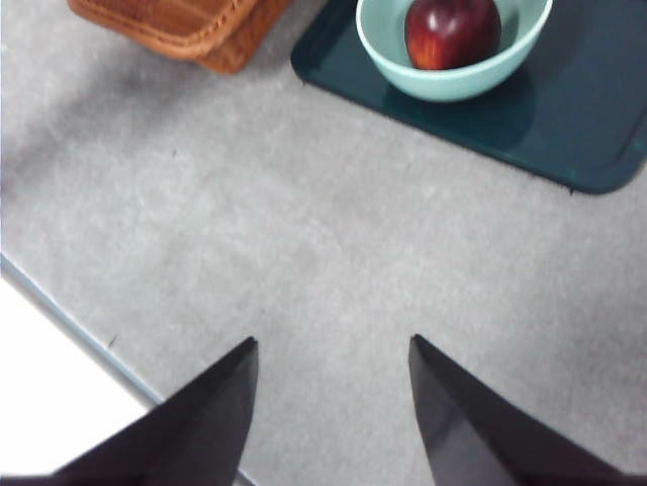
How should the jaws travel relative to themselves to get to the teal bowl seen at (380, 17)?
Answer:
3.4 centimeters right; 10.3 centimeters up; 25.6 centimeters forward.
